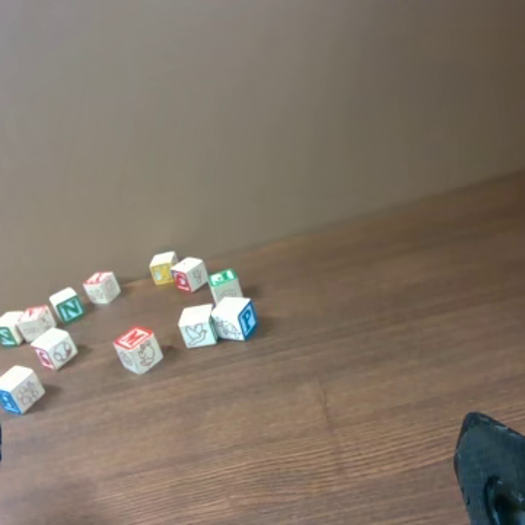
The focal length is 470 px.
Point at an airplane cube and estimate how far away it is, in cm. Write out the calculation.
Pixel: (18, 388)
Opposite edges: (4, 375), (33, 404)
Apparent span = √((33 − 4)² + (404 − 375)²) = 41 px
True span ≈ 3.8 cm
Distance = focal length × true span ÷ apparent span = 470 × 3.8 ÷ 41 = 43.6 cm
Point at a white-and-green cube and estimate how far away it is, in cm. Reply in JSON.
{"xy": [225, 282], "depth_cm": 50.1}
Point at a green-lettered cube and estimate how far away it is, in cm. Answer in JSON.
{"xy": [5, 328], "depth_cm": 55.8}
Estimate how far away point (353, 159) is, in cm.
60.5
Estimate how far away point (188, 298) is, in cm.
55.5
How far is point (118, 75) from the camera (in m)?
0.54
